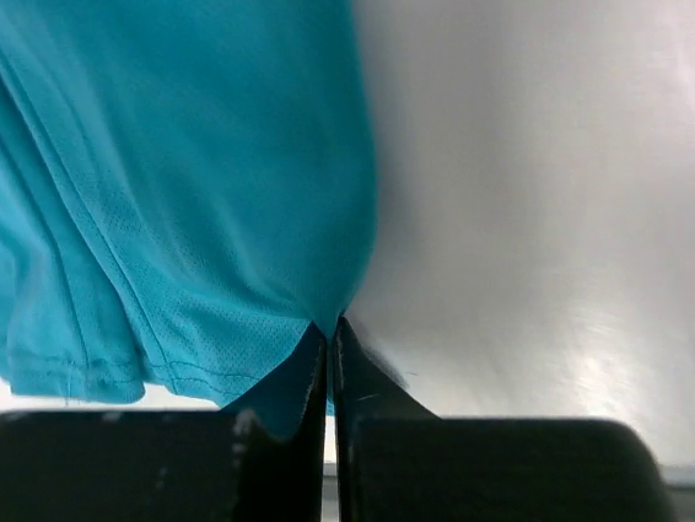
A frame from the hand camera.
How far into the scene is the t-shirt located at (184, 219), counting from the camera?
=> Roughly 145 millimetres
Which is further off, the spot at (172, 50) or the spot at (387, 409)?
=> The spot at (172, 50)
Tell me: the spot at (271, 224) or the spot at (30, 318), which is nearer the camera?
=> The spot at (271, 224)
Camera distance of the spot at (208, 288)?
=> Roughly 155 millimetres
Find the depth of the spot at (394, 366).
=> Roughly 157 millimetres
